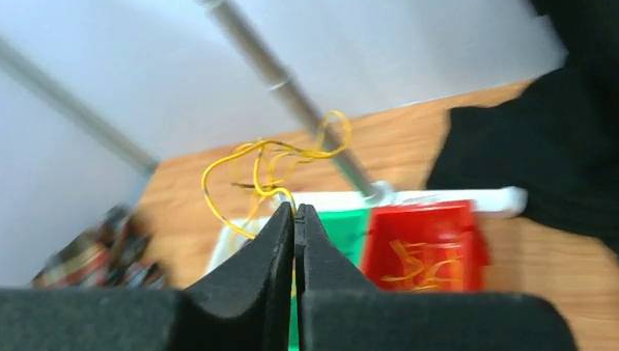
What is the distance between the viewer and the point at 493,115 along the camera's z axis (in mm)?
562

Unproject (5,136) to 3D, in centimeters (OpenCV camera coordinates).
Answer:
(-57.8, -7.5, 84.8)

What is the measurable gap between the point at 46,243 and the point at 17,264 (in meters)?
0.06

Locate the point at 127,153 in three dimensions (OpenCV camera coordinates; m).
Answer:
(-0.422, -0.053, 1.036)

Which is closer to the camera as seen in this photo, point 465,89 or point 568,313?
point 568,313

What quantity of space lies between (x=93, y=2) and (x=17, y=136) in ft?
1.13

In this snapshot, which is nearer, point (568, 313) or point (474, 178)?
point (568, 313)

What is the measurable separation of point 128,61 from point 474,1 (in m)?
0.59

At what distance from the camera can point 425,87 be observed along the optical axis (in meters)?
0.67

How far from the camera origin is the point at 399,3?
1.849 feet

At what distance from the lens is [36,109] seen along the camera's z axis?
897mm

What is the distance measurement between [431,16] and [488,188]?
0.760 ft

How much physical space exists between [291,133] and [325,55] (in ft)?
0.69

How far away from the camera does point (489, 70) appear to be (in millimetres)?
612

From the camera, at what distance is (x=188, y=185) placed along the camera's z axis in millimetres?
942

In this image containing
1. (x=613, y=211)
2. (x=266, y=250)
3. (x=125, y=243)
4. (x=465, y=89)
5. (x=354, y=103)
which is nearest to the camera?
(x=266, y=250)

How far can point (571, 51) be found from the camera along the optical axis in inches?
18.97

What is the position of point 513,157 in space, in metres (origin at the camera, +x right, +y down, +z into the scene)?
(0.229, -0.021, 0.493)

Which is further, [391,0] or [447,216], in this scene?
[391,0]

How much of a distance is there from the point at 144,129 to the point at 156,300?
100.7 cm

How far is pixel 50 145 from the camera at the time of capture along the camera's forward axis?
2.995 ft

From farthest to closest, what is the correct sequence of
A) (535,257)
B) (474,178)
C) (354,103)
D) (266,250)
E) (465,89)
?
(354,103)
(465,89)
(474,178)
(535,257)
(266,250)

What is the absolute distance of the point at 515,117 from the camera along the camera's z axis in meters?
0.53
